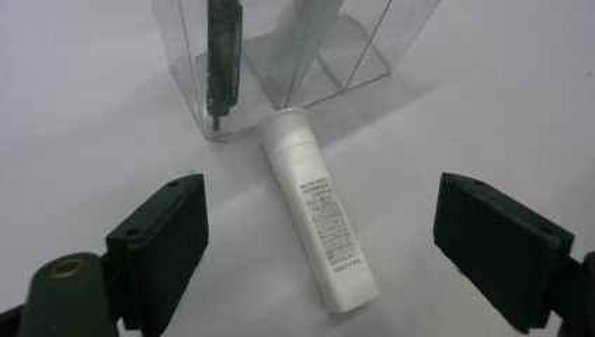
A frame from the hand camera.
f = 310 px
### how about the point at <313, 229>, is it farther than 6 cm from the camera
yes

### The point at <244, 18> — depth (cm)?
9.3

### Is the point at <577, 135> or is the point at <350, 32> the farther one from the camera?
point at <577, 135>

